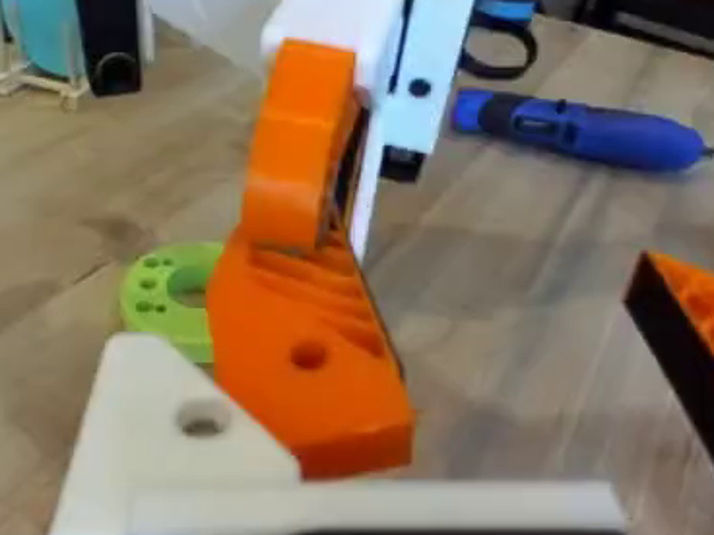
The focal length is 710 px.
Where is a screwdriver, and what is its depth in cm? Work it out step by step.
Location: (619, 136)
Opposite edges: (583, 158), (592, 107)
Size in pixels = sqrt((592 - 583)^2 + (158 - 107)^2) = 52 px
True size: about 4.3 cm
Distance from the camera = focal length * true size / size in pixels = 710 * 4.3 / 52 = 58.7 cm
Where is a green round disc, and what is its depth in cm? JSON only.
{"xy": [165, 278], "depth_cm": 40.5}
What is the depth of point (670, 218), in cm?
54.5
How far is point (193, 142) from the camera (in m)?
0.573
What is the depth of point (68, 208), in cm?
48.6
